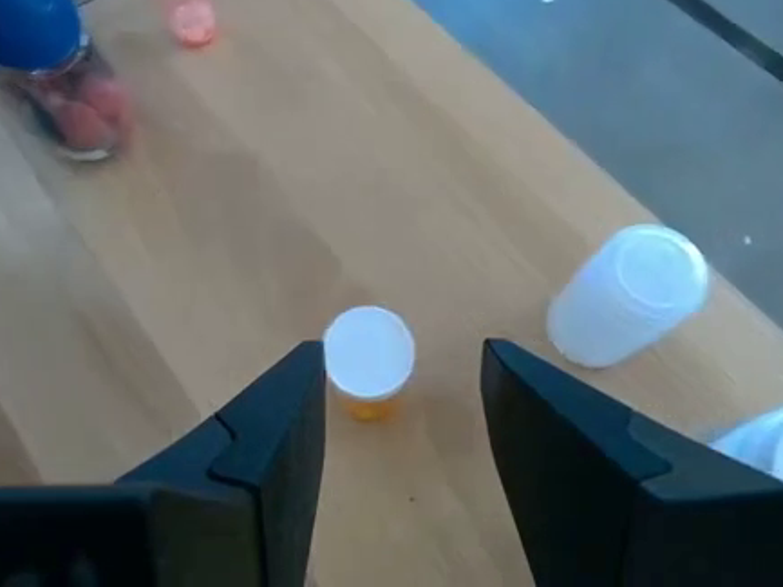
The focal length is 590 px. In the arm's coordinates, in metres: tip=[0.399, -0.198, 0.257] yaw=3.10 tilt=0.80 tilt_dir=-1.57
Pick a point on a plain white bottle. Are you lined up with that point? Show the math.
Plain white bottle: pixel (637, 289)
Going straight down, the gripper lands at: (398, 451)
Error right in the image ≈ 0.069 m
Error up in the image ≈ 0.038 m
Image right, in the arm's axes = (cos(yaw), sin(yaw)) = (cos(3.10), sin(3.10)) = (-0.999, 0.042)
Image up, in the arm's axes = (-sin(yaw), cos(yaw)) = (-0.042, -0.999)
Move = error right × image right + error up × image up = 0.069 × (-0.999, 0.042) + 0.038 × (-0.042, -0.999) = (-0.071, -0.035) m
Target = tip + move = (0.399, -0.198) + (-0.071, -0.035) = (0.328, -0.233) m
Length of the move = √((-0.071)² + (-0.035)²) = 0.079 m
Lined up (within 0.02 m)? 0.079 ≥ 0.02, so no
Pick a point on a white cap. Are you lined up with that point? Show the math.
White cap: pixel (367, 336)
Going straight down, the gripper lands at: (398, 451)
Error right in the image ≈ -0.010 m
Error up in the image ≈ 0.023 m
Image right, in the arm's axes = (cos(yaw), sin(yaw)) = (cos(3.10), sin(3.10)) = (-0.999, 0.042)
Image up, in the arm's axes = (-sin(yaw), cos(yaw)) = (-0.042, -0.999)
Move = error right × image right + error up × image up = -0.010 × (-0.999, 0.042) + 0.023 × (-0.042, -0.999) = (0.009, -0.023) m
Target = tip + move = (0.399, -0.198) + (0.009, -0.023) = (0.408, -0.221) m
Length of the move = √(0.009² + (-0.023)²) = 0.025 m
Lined up (within 0.02 m)? 0.025 ≥ 0.02, so no
